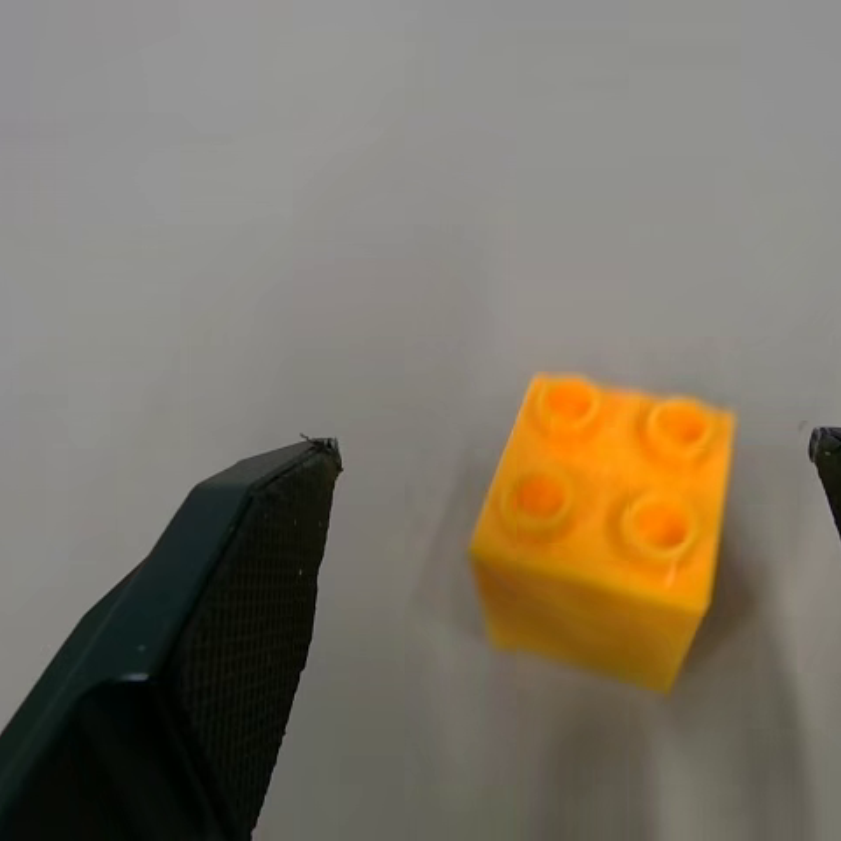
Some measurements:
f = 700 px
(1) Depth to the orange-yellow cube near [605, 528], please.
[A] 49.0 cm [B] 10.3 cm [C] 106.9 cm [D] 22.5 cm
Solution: [B]
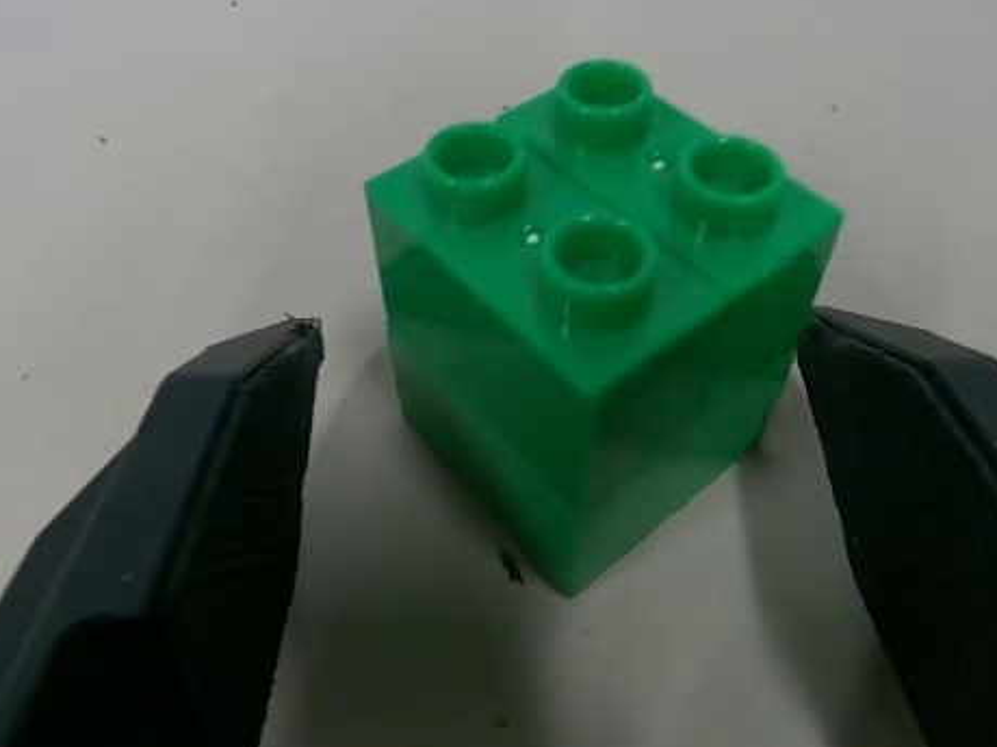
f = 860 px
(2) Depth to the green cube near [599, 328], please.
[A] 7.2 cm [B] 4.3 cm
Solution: [A]
